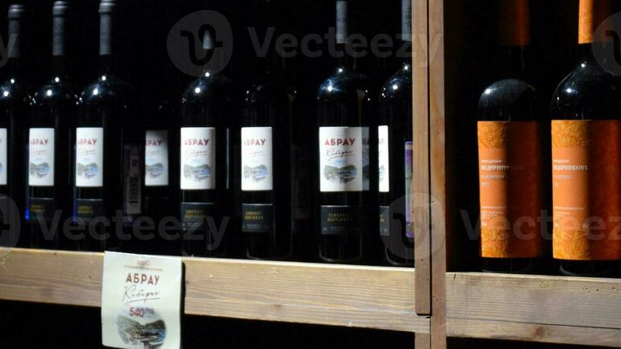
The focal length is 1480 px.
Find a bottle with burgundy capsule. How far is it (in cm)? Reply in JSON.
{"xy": [49, 145], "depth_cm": 184.4}
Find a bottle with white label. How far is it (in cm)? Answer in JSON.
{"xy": [396, 150], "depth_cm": 165.6}
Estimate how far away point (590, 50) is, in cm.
151.5
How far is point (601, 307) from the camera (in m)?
1.41
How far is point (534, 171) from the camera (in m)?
1.52
